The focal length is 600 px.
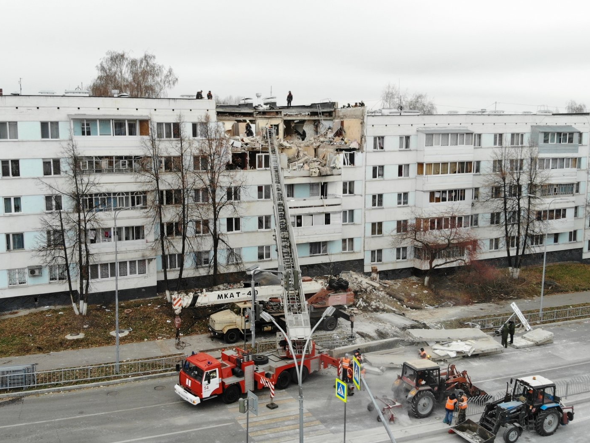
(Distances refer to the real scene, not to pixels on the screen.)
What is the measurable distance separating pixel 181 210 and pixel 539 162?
33.3 m

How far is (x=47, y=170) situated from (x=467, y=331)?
2991cm

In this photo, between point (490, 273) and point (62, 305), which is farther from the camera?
point (490, 273)

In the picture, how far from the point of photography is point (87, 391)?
98.2 ft

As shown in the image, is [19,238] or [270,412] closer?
[270,412]

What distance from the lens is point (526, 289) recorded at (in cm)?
5202

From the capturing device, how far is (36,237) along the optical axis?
1612 inches

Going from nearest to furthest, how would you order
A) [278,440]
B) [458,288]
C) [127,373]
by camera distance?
1. [278,440]
2. [127,373]
3. [458,288]

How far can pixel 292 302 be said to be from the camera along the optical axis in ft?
114

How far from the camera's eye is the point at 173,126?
143 feet

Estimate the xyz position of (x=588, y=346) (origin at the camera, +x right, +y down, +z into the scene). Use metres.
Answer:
(18.39, 7.82, 38.30)

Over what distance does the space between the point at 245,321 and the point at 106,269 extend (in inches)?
495

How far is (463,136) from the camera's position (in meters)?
52.4

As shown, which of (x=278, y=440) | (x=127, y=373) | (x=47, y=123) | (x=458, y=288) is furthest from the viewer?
(x=458, y=288)

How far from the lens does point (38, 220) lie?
40.8 meters

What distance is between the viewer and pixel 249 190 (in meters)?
46.7

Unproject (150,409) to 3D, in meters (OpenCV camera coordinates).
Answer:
(-6.82, 8.83, 27.89)

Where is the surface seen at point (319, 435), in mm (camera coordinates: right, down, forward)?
(1060, 9137, 25656)

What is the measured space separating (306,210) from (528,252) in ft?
78.2

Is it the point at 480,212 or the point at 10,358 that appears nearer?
the point at 10,358

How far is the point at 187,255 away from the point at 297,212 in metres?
9.29

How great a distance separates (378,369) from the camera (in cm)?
3264

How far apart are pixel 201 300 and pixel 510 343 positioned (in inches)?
772
